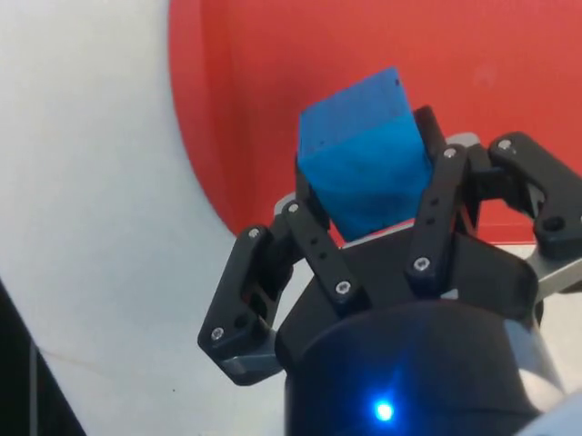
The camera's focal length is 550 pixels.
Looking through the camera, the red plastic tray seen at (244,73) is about 14.1 inches away.
